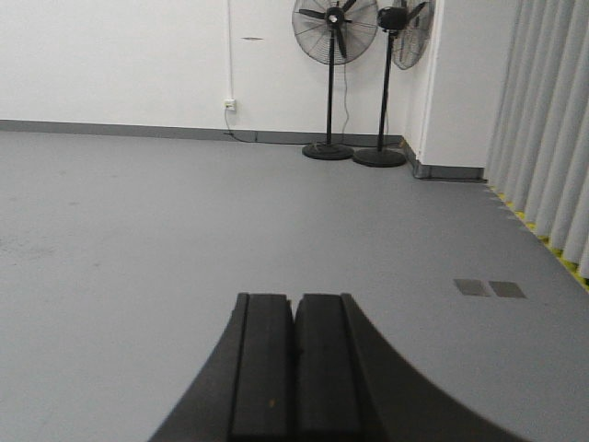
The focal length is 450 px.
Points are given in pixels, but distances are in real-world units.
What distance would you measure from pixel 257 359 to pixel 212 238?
2.10 metres

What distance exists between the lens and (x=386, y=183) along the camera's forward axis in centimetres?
291.4

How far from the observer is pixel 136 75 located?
3.67m

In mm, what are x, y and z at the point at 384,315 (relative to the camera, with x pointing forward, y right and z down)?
(1640, 323, 394)

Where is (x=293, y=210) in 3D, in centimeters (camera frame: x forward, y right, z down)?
(249.1, -0.5, 2.5)

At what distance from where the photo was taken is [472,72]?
8.840 ft

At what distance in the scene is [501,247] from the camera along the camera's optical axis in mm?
2135

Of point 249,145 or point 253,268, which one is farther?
point 249,145

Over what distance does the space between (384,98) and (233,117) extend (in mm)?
1241

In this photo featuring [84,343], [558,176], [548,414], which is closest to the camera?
[548,414]

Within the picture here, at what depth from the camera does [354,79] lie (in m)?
3.48

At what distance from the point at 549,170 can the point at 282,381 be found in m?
2.31

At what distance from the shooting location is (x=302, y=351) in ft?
0.36

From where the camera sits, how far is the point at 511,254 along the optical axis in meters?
2.07

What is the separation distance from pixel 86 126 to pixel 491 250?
3296mm

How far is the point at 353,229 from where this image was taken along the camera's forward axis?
2.28 metres

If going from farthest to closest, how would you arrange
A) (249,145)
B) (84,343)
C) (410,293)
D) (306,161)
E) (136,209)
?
(249,145), (306,161), (136,209), (410,293), (84,343)

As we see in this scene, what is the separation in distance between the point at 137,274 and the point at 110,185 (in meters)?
1.12

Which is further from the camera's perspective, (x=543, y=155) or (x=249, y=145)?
(x=249, y=145)

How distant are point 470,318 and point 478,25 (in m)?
1.76

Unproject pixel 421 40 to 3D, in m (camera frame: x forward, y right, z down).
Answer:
(2.997, 0.834, -1.076)

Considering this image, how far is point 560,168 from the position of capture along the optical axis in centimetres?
201.2

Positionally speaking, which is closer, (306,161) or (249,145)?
(306,161)
